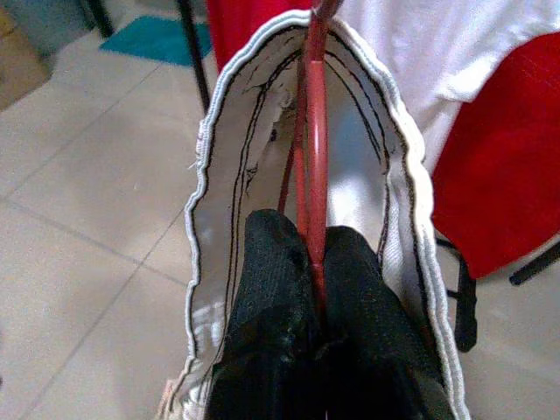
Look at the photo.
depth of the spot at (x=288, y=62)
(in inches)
Approx. 4.5 inches
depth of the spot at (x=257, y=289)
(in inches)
Approx. 2.5 inches
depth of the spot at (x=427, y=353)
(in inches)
Approx. 2.5 inches
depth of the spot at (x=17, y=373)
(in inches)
Approx. 31.0 inches
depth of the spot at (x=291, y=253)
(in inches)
Approx. 2.7 inches
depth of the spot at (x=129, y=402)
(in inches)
Approx. 29.1 inches
